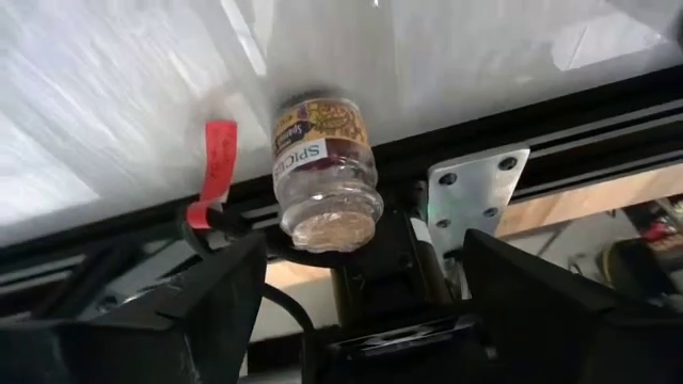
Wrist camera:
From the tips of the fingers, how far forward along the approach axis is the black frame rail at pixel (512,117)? 8.0 cm
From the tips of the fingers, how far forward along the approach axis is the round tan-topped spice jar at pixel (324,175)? 2.0 cm
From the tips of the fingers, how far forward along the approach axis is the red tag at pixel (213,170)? 4.8 cm
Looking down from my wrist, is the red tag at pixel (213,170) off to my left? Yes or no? Yes
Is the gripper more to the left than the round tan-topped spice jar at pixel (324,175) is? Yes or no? No
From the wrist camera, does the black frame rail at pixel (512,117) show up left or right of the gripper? Right
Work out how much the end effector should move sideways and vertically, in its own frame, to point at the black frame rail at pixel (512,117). Right 7.7 cm and up 2.8 cm
